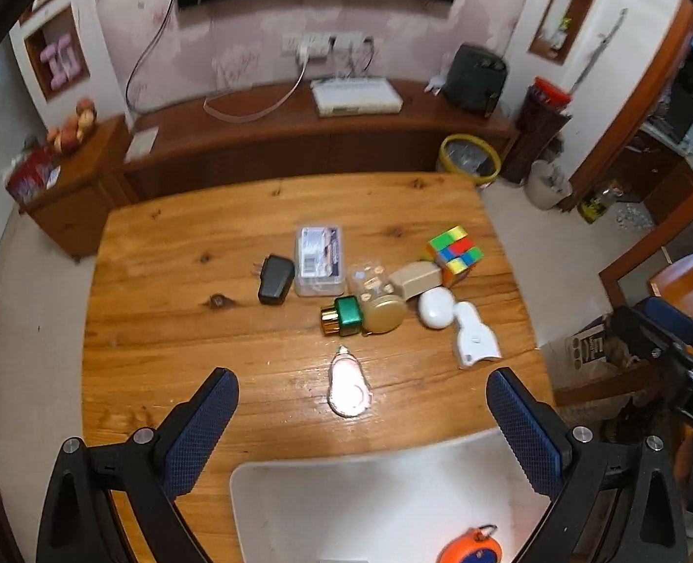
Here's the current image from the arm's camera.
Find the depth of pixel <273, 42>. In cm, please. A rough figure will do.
I'd say 90 cm.
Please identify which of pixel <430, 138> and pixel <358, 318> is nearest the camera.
I'd say pixel <358, 318>.
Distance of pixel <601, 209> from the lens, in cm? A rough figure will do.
It's about 128 cm away.
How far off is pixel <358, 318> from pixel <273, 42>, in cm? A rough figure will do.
Around 120 cm, point to point.
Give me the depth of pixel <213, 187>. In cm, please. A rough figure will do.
Somewhere near 111 cm.
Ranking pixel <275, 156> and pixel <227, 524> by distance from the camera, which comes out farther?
That's pixel <275, 156>.
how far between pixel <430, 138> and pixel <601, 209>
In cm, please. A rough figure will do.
approx 120 cm
